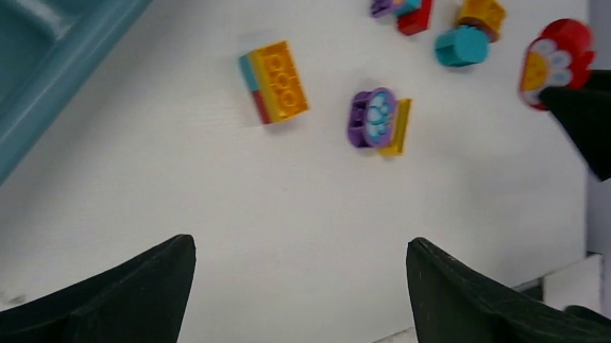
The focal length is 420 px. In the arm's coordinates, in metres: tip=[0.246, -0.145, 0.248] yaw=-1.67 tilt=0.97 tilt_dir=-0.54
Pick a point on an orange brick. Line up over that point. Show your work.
Orange brick: at (276, 83)
Spot straight below the gripper: (157, 206)
Offset right in the picture ≈ 0.090 m
Offset up in the picture ≈ 0.105 m
Picture right, in the arm's axes = (cos(yaw), sin(yaw)) = (cos(-1.67), sin(-1.67)) = (-0.099, -0.995)
Picture up, in the arm's axes = (-sin(yaw), cos(yaw)) = (0.995, -0.099)
Move = offset right × picture right + offset up × picture up = 0.090 × (-0.099, -0.995) + 0.105 × (0.995, -0.099) = (0.096, -0.100) m
Goal = tip + move = (0.246, -0.145) + (0.096, -0.100) = (0.342, -0.245) m
Length of the move = √(0.096² + (-0.100)²) = 0.139 m
Already lined up (within 0.02 m)? 0.139 ≥ 0.02, so no
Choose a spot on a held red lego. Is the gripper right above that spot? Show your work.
Held red lego: at (559, 57)
Spot straight below the gripper: (157, 206)
Offset right in the picture ≈ 0.241 m
Offset up in the picture ≈ 0.114 m
Picture right, in the arm's axes = (cos(yaw), sin(yaw)) = (cos(-1.67), sin(-1.67)) = (-0.099, -0.995)
Picture up, in the arm's axes = (-sin(yaw), cos(yaw)) = (0.995, -0.099)
Move = offset right × picture right + offset up × picture up = 0.241 × (-0.099, -0.995) + 0.114 × (0.995, -0.099) = (0.090, -0.251) m
Goal = tip + move = (0.246, -0.145) + (0.090, -0.251) = (0.336, -0.396) m
Length of the move = √(0.090² + (-0.251)²) = 0.267 m
Lined up (within 0.02 m)? 0.267 ≥ 0.02, so no
